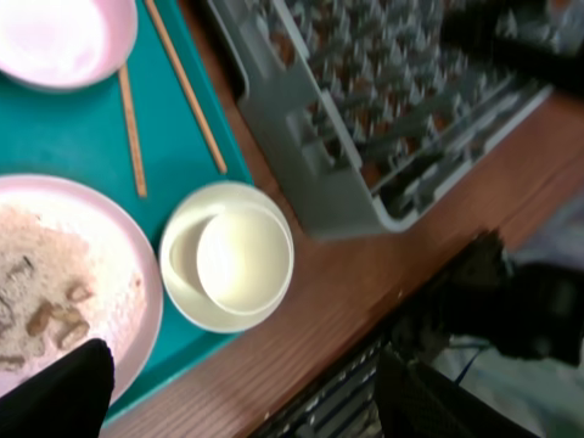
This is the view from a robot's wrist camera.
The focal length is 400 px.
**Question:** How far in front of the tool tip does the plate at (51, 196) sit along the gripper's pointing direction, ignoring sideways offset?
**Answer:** About 7.7 inches, forward only.

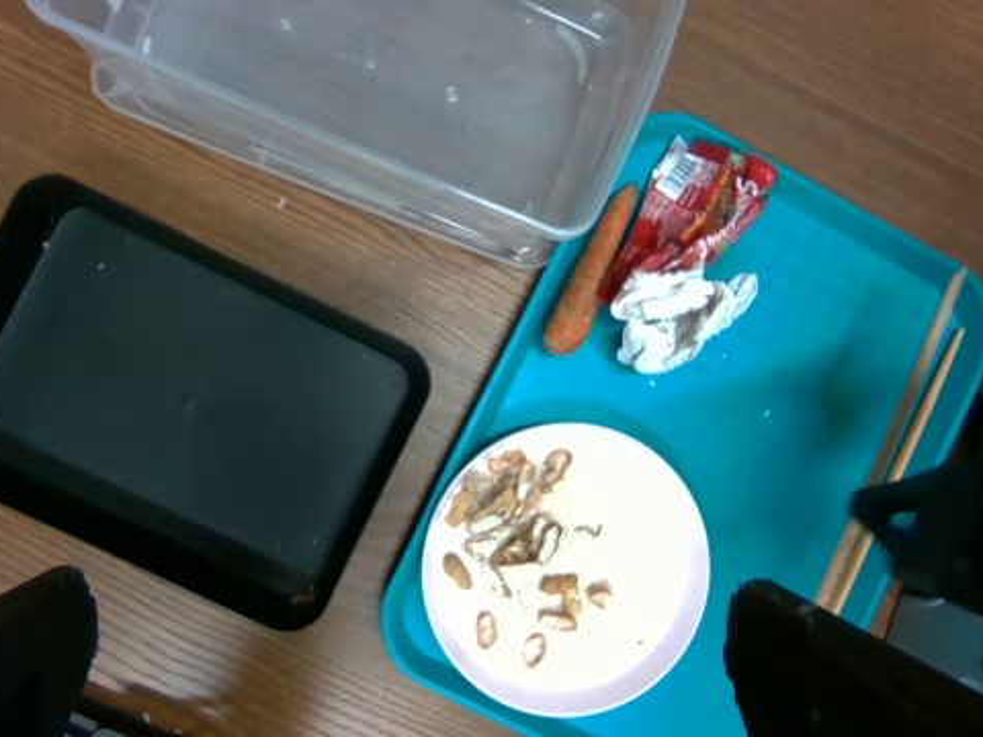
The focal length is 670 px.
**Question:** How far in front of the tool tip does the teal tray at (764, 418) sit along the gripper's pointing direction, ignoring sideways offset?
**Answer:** About 12.7 inches, forward only.

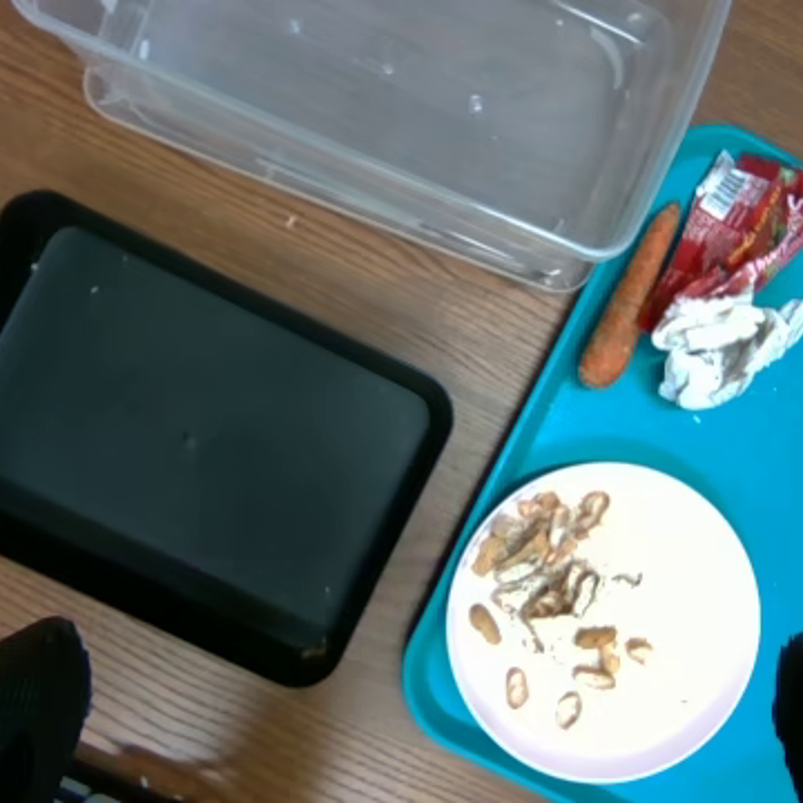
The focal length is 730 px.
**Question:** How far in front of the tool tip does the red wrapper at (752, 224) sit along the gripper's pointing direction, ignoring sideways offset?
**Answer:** About 14.6 inches, forward only.

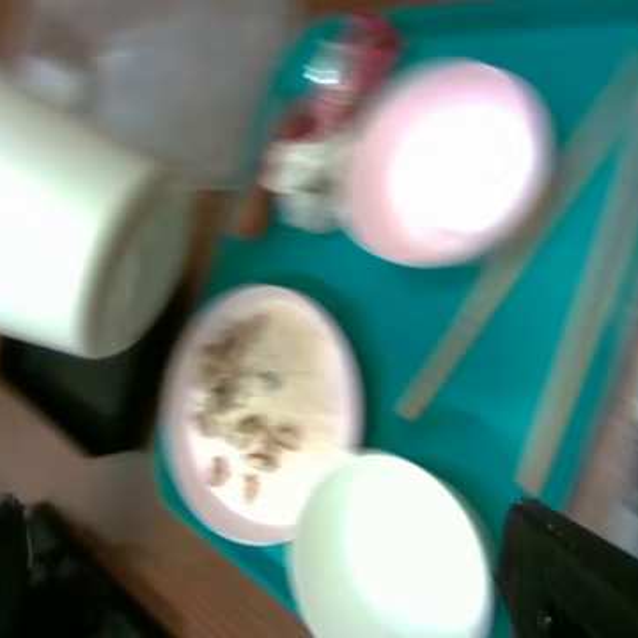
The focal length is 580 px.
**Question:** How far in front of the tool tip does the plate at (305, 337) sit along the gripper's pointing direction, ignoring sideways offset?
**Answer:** About 11.6 inches, forward only.

